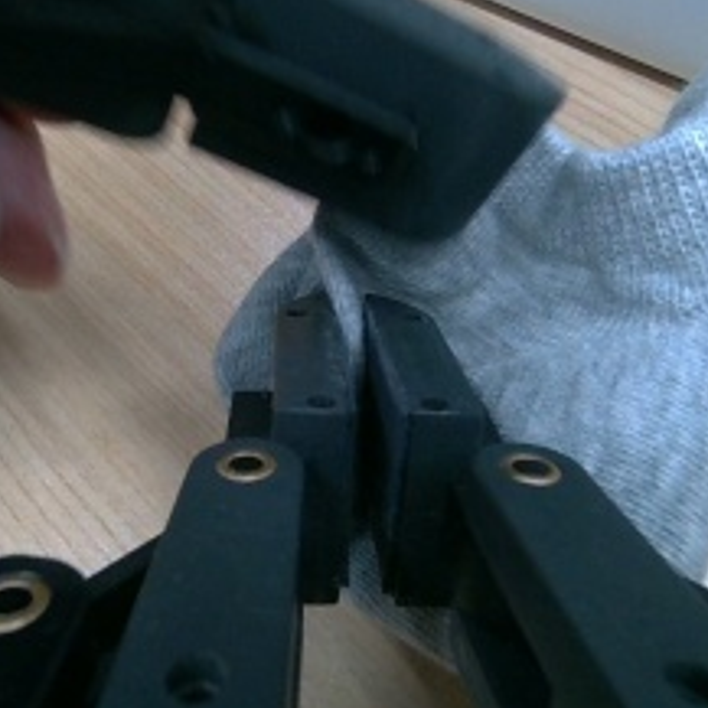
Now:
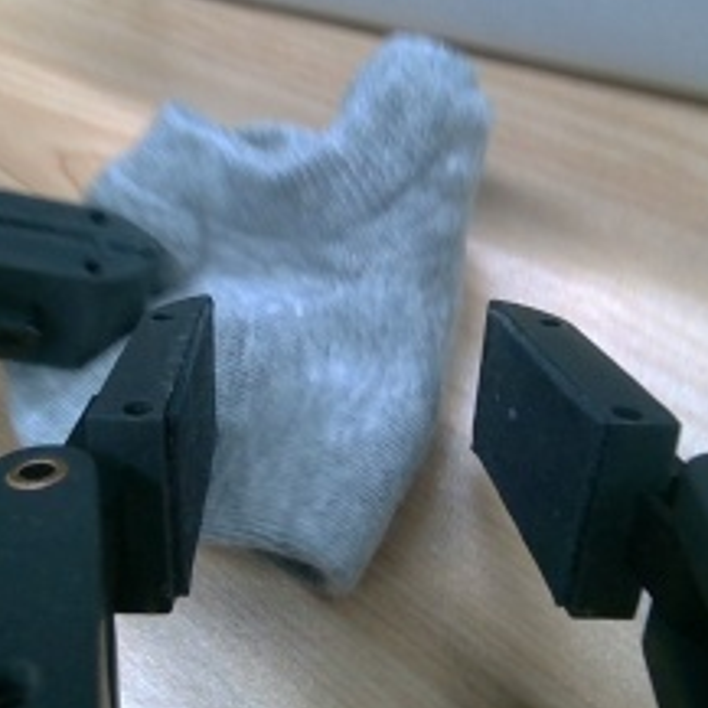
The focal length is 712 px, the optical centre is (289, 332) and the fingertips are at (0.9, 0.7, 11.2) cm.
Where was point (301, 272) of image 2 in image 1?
[597, 313]
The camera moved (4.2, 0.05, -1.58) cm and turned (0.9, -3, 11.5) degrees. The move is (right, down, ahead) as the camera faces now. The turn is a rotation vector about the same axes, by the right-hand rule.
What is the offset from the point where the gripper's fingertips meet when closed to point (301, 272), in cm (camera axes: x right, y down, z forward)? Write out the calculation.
In image 1: (597, 313)
Lens distortion: small
Without the rotation = (597, 313) rotated by (-0.9, 3, -11.5) degrees = (633, 258)
Parallax in x = 633 − 301 = 332 px
Pixels from centre = 633 − 289 = 344 px
Depth = (focal length × move right − pixels from centre × move ahead) ÷ parallax = (712 × 4.2 − 344 × (-1.58)) ÷ 332 = (2990.4 − (-543.52)) ÷ 332 = 3533.92 ÷ 332 = 10.6 cm
Right of the camera = (x − centre x) × depth ÷ focal length = (301 − 289) × 10.6 ÷ 712 = 0.2 cm
Down from the camera = (y − centre y) × depth ÷ focal length = (272 − 332) × 10.6 ÷ 712 = -0.9 cm
From the fingertips = (right, down, depth) − fingertips = (0.2, -0.9, 10.6) − (0.9, 0.7, 11.2) = (-0.7, -1.6, -0.6) cm
Between the fingers? maybe
